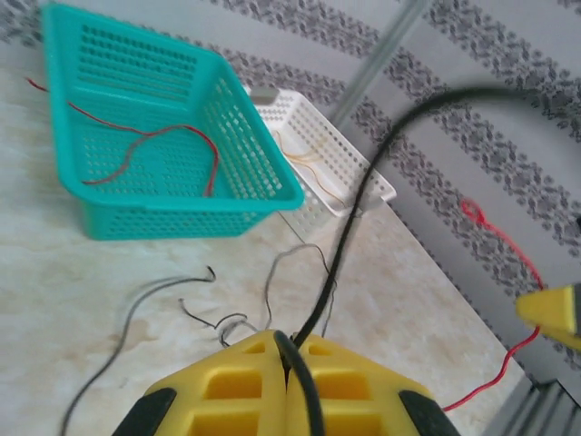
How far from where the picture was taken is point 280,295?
0.458m

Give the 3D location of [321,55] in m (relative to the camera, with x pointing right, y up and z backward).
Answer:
(0.081, 0.357, -0.769)

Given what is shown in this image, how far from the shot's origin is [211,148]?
567 millimetres

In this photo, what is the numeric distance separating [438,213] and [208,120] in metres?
0.520

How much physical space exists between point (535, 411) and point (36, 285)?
0.712 meters

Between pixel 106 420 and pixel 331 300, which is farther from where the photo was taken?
pixel 331 300

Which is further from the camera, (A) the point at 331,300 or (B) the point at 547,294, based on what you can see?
(A) the point at 331,300

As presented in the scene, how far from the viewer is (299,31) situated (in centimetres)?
68.8

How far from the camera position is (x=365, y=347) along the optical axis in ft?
1.542

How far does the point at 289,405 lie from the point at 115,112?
22.34 inches

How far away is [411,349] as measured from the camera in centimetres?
51.2

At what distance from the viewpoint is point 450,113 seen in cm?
74.1

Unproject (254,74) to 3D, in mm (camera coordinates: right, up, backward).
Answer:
(-60, 295, -719)

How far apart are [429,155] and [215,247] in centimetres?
55.0

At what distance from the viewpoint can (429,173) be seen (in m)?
0.785

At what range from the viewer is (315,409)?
5.9cm

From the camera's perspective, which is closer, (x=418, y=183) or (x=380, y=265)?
(x=380, y=265)
